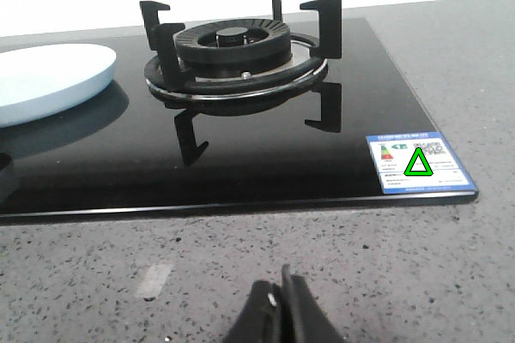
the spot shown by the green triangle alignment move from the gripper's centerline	right by 8.0 cm; up by 0.4 cm
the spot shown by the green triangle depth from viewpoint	24.3 cm
